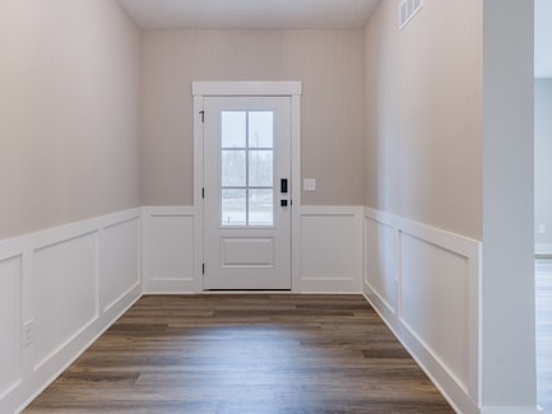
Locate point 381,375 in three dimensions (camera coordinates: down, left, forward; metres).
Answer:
(0.96, -0.61, 2.27)

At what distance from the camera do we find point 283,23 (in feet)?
11.6

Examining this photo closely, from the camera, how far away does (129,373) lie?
232 centimetres

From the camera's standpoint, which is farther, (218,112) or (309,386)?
(218,112)

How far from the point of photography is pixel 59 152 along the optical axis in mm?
2244

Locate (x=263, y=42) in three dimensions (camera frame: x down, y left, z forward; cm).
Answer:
(-162, 12, 370)

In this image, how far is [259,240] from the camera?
153 inches

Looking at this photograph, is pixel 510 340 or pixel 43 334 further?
pixel 43 334

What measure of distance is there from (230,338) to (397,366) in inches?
44.6

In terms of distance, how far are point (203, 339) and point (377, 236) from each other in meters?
1.65

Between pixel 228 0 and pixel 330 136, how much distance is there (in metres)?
1.55

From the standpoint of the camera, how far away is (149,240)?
385 cm

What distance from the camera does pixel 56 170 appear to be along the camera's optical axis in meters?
2.23

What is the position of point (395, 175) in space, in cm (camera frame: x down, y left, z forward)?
(-24, -89, 282)

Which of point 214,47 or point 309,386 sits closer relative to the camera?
point 309,386

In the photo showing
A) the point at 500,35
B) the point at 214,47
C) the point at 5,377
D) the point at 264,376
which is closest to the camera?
the point at 500,35

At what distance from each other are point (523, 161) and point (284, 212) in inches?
95.8

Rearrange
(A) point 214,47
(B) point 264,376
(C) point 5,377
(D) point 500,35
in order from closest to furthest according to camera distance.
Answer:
(D) point 500,35 → (C) point 5,377 → (B) point 264,376 → (A) point 214,47

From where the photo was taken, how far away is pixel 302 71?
3.72m

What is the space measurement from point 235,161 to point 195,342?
176 cm

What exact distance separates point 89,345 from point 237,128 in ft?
7.32

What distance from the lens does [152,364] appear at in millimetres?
2419

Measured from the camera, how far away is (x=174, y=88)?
375 cm
